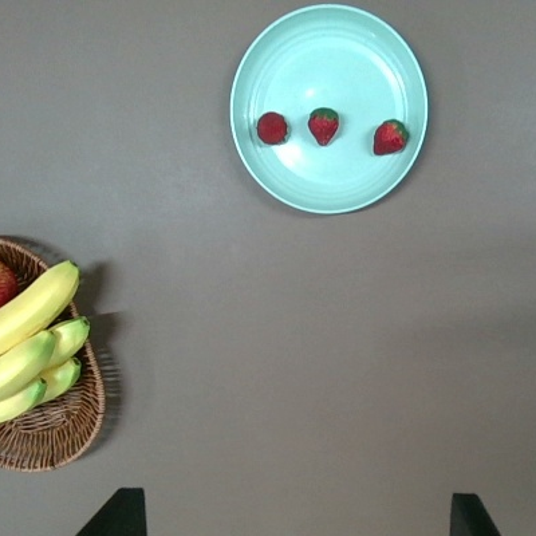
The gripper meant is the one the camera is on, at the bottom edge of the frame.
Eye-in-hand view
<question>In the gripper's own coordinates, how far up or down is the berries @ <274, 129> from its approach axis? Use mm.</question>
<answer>229 millimeters up</answer>
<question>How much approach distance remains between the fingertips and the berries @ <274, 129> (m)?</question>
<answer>0.377 meters</answer>
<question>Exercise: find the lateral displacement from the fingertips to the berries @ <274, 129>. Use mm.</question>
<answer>48 millimeters left</answer>
